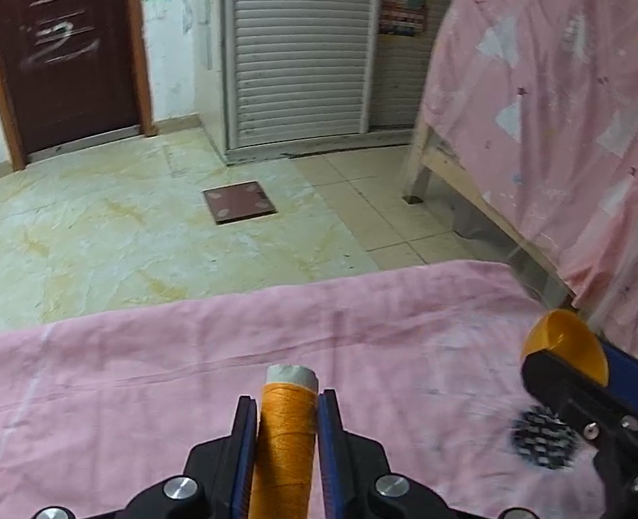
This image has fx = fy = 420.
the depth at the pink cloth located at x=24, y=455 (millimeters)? 181
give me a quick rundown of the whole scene A black two-fingered gripper is over a pink fabric-covered surface, with a spool of orange thread between its fingers. A dark spiky ball and a yellow rounded item are off to the right, partly behind another black gripper-like part. Behind that is a room with a tiled floor, a dark brown door, white slatted panels and a bed-like frame draped in patterned pink fabric.
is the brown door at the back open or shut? Looks shut
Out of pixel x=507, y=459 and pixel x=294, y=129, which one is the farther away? pixel x=294, y=129
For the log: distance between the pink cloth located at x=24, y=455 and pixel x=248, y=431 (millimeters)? 186
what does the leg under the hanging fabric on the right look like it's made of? Light-coloured wood
